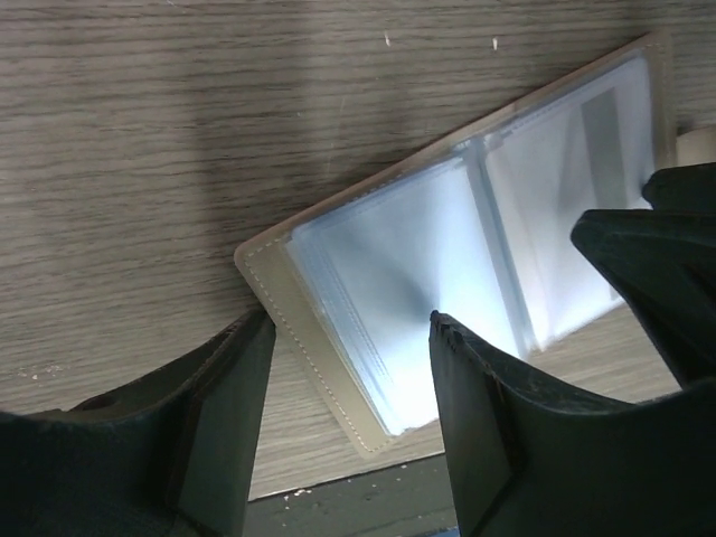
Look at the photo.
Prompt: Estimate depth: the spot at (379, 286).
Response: 15.5 cm

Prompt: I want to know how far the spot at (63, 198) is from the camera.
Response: 12.0 cm

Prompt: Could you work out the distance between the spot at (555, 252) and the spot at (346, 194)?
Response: 8.5 cm

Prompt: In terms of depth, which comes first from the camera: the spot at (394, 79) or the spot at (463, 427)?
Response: The spot at (463, 427)

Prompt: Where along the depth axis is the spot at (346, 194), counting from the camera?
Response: 14.0 cm

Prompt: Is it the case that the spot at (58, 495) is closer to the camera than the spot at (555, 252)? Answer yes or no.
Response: Yes

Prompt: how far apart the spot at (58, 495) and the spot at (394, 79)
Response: 12.3 cm

